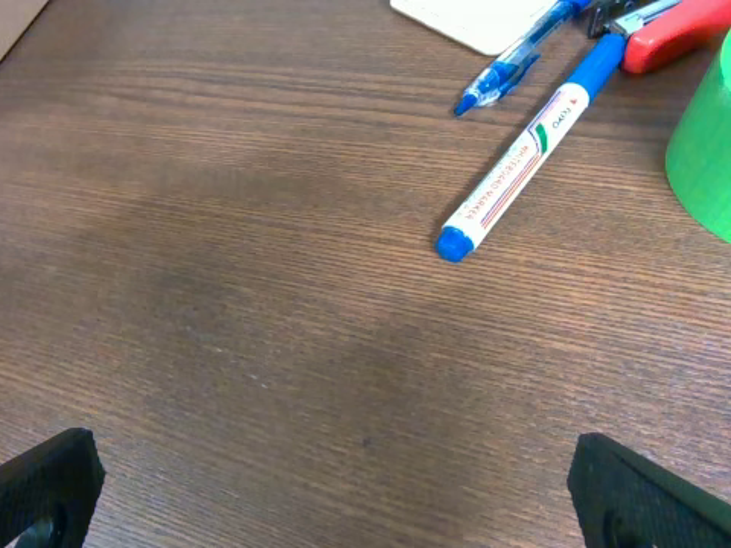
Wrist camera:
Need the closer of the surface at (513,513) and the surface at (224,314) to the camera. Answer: surface at (513,513)
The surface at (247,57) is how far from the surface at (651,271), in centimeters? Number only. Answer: 24.5
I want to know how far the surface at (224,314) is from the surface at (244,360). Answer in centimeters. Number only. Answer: 2.4
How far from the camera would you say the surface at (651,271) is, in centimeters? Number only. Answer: 19.4
